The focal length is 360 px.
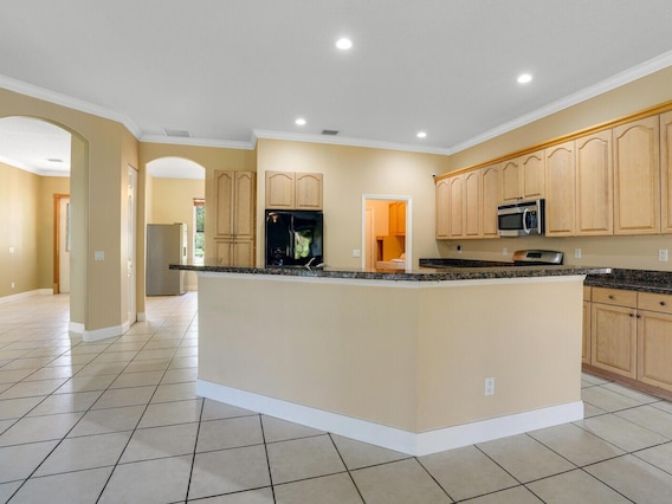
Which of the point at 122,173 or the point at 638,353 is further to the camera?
the point at 122,173

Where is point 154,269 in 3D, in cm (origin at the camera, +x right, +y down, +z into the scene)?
(-420, 40, 860)

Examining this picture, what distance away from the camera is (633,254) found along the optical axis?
3390mm

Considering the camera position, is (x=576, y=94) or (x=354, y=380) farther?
(x=576, y=94)

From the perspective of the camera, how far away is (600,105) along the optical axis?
12.0 ft

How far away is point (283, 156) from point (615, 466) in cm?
491

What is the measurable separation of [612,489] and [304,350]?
1799 millimetres

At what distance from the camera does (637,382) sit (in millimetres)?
2908

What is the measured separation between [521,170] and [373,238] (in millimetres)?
4481

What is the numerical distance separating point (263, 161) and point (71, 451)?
4.05m

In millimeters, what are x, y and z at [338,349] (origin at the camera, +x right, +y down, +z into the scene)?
(21, 622, 2317)

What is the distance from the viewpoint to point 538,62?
10.6ft

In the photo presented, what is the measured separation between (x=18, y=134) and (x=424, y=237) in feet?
21.6

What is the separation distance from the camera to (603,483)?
179 centimetres

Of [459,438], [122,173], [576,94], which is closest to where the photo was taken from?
[459,438]

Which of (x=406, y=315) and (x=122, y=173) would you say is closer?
(x=406, y=315)

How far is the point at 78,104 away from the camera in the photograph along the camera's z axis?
4.41m

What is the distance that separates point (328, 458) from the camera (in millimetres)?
2048

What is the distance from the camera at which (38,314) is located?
249 inches

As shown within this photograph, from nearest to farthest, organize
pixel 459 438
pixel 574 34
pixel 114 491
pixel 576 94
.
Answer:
pixel 114 491
pixel 459 438
pixel 574 34
pixel 576 94

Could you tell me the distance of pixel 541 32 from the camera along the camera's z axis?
9.17 feet

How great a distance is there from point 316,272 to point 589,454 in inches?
75.2

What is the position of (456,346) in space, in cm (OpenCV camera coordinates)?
(72, 57, 216)
